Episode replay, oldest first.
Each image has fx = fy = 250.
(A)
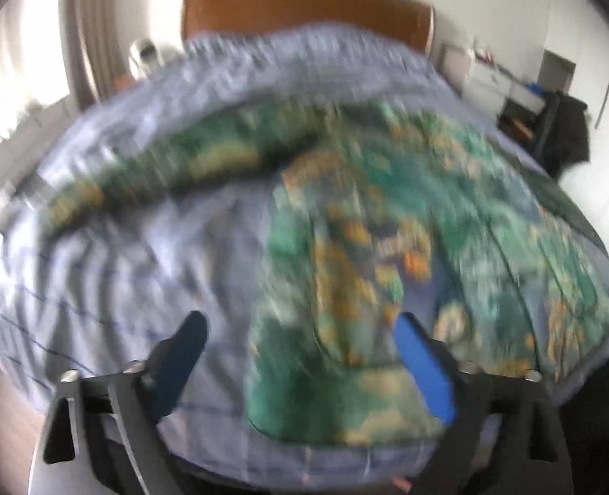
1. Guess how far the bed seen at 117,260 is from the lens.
Looks like 23.3 cm.
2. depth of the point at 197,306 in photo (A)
I'd say 20.9 cm.
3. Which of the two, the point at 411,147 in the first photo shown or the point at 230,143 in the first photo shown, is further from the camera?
The point at 411,147 in the first photo shown is further.
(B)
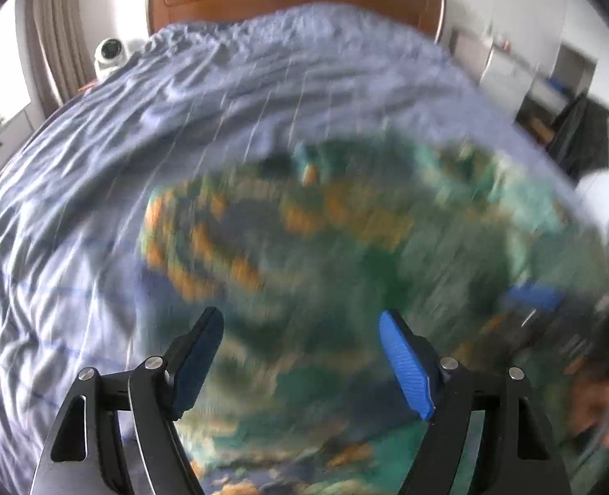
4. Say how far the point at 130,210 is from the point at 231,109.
Somewhere around 19.7 cm.
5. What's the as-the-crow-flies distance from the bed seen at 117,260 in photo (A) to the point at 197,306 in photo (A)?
Around 12.5 cm.
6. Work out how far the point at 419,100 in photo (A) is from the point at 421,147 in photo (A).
Just about 47.5 cm.
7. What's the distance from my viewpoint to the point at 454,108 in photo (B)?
46.7 cm from the camera.
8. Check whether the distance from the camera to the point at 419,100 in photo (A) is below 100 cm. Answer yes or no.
yes
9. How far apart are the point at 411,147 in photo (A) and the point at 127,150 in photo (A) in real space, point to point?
I get 52.8 cm.
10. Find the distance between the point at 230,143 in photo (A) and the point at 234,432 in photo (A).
I get 34.3 cm.
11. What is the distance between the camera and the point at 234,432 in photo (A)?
It's roughly 15.7 cm from the lens.
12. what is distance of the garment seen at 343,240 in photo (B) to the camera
16.0 cm.
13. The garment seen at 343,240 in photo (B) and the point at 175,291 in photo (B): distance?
Estimated: 10.6 cm.
